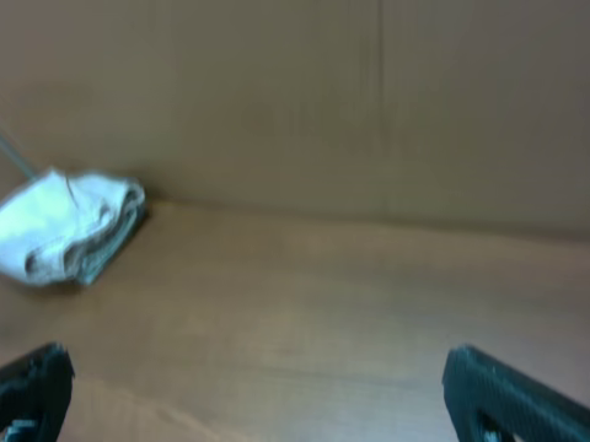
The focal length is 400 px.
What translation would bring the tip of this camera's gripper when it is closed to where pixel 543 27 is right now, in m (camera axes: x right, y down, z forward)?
(0.247, -0.221, 0.309)

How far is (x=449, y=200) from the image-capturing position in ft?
2.007

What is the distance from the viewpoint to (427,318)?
0.549 metres

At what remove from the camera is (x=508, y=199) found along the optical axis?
0.581 metres

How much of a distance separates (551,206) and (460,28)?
11.53 inches

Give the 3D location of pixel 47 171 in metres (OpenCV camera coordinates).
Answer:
(-0.598, -0.120, 0.905)

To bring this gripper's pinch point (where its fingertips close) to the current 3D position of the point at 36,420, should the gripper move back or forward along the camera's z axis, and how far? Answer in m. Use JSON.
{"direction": "back", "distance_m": 0.017}

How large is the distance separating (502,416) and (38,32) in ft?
2.411

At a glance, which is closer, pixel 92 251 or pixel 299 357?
pixel 299 357

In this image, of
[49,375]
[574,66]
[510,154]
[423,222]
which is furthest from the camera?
[423,222]

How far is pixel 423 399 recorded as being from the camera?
1.560 feet

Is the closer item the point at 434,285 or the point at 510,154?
the point at 510,154

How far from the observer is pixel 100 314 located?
0.637 m

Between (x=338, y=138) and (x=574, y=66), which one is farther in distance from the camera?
(x=338, y=138)

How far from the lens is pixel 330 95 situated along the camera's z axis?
522 millimetres

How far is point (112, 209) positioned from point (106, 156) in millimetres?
144

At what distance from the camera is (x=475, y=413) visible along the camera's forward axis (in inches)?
3.40

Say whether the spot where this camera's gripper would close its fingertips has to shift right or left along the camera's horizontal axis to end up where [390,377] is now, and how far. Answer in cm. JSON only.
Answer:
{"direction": "right", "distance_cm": 12.4}

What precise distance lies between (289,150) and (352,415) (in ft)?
1.229

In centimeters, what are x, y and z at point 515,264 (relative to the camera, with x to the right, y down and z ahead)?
(30.6, 6.1, 58.6)

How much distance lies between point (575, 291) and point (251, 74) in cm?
50.7

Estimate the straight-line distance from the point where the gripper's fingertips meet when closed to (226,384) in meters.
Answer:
0.471

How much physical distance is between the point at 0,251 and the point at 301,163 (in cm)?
54.3

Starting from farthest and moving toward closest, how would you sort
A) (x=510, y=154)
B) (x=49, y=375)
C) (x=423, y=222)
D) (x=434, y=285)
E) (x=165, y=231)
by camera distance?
(x=165, y=231)
(x=423, y=222)
(x=434, y=285)
(x=510, y=154)
(x=49, y=375)

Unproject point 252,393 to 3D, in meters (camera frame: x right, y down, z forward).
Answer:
(-0.055, 0.222, 0.509)

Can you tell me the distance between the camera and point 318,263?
0.645m

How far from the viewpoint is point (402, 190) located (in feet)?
2.044
